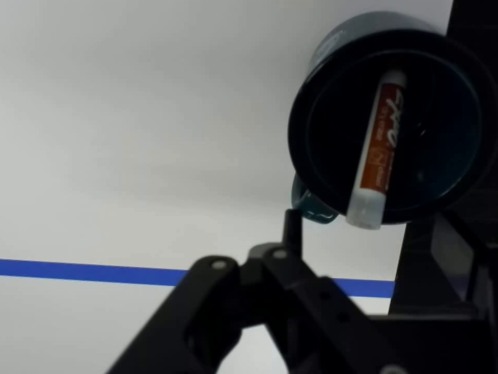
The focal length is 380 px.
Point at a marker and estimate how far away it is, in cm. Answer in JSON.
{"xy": [364, 209], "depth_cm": 19.5}
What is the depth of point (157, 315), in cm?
9.4
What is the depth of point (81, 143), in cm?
30.1
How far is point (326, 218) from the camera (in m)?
0.233
